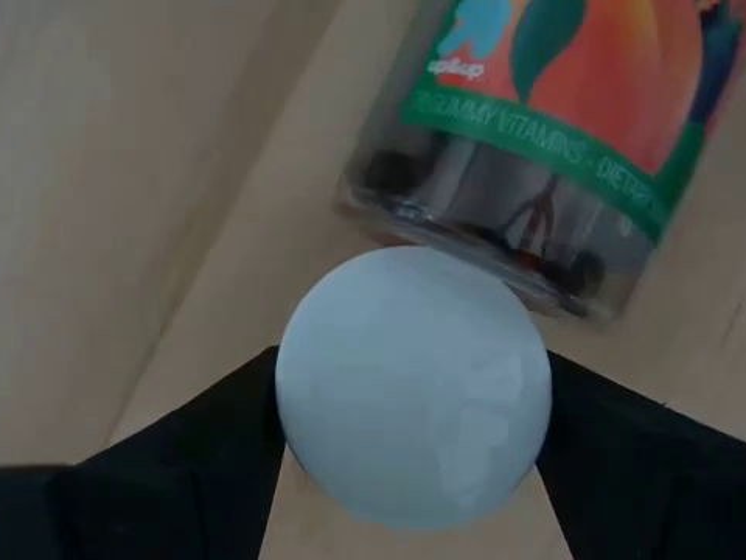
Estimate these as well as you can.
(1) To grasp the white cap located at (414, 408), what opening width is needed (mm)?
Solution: 48 mm
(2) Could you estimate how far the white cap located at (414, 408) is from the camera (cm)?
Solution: 8.4 cm
